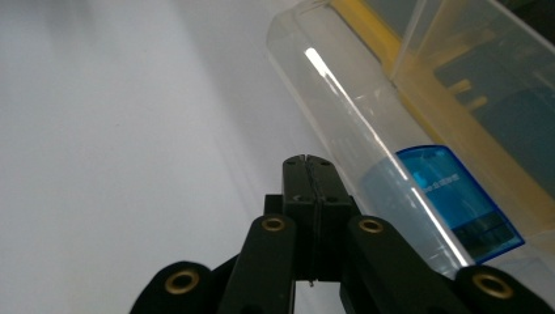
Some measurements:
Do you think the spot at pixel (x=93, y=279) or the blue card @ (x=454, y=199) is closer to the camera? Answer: blue card @ (x=454, y=199)
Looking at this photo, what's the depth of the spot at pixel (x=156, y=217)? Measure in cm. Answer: 18.6
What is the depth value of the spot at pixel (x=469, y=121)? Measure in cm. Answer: 16.7
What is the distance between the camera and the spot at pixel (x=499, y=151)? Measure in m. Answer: 0.158
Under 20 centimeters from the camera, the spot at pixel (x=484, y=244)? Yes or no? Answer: Yes.
